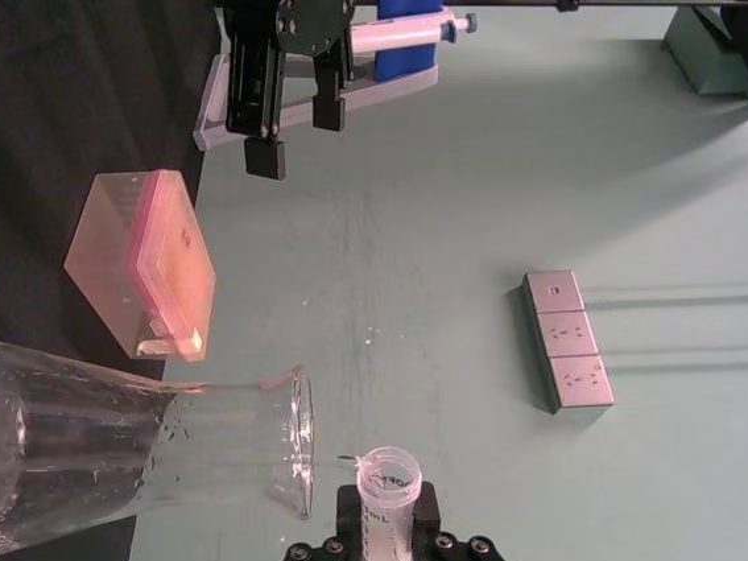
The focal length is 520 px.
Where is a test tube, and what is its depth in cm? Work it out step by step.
Pixel: (388, 469)
Opposite edges: (362, 525), (412, 525)
Apparent span = 412 - 362 = 50 px
Actual span ~ 1.4 cm
Distance = focal length * actual span / apparent span = 520 * 1.4 / 50 = 14.6 cm
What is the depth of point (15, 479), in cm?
13.1
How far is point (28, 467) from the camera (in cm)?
13.2
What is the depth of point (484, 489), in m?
0.76
